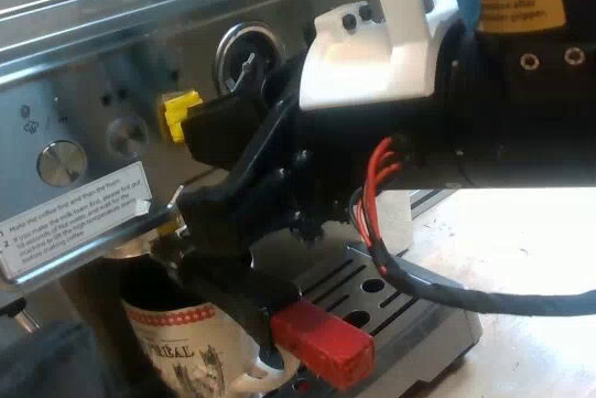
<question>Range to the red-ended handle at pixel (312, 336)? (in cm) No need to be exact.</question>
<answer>Its depth is about 29 cm.</answer>
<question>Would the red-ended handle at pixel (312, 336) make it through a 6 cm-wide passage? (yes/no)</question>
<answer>yes</answer>
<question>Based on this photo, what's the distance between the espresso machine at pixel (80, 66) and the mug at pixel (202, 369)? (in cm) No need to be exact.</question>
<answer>Roughly 21 cm in a straight line.</answer>
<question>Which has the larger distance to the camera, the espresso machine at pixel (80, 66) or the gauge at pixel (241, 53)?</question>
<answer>That would be the gauge.</answer>
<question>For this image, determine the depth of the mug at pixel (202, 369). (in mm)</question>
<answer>It's 407 mm away.</answer>
